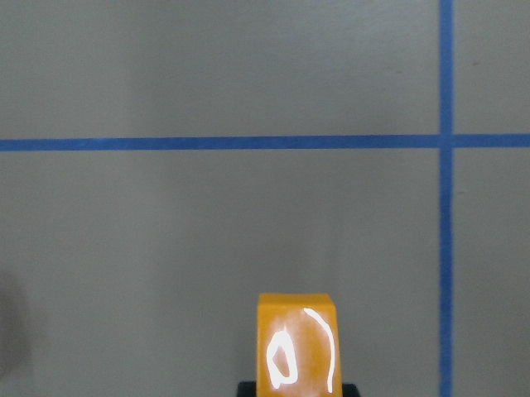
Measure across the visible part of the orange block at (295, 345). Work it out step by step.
Actual span: about 3.1 cm
Edges: (257, 345), (338, 345)
Span in pixels = 338 - 257 = 81 px
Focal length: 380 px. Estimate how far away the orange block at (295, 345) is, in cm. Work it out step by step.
Distance from the camera = focal length * actual span / span in pixels = 380 * 3.1 / 81 = 14.5 cm
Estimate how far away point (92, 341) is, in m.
0.313
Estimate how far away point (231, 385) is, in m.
0.302
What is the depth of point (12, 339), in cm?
32.1
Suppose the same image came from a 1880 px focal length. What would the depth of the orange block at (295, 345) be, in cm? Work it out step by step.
Distance from the camera = focal length * actual span / span in pixels = 1880 * 3.1 / 81 = 72.0 cm
